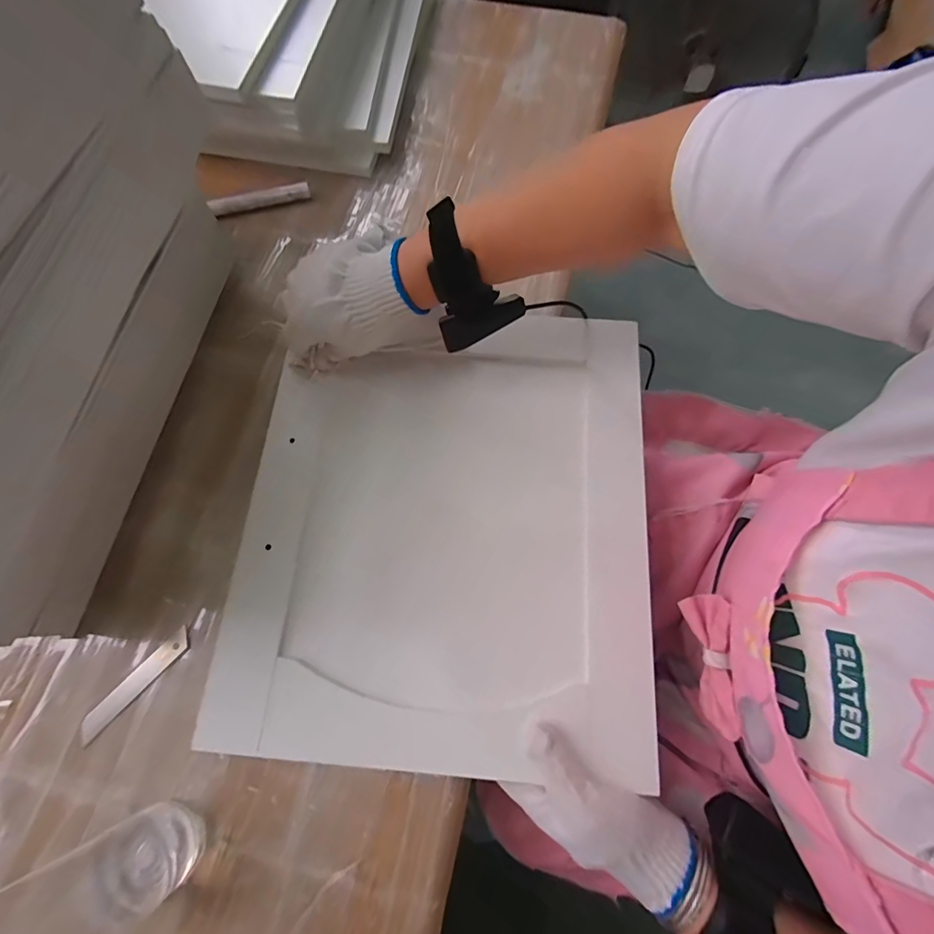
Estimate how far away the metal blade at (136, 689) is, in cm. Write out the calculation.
Opposite edges: (79, 737), (188, 633)
Actual size ~ 11.7 cm
Apparent size = sqrt((188 - 79)**2 + (737 - 633)**2) = 151 px
Focal length ~ 440 px
Distance = focal length * actual size / apparent size = 440 * 11.7 / 151 = 34.1 cm
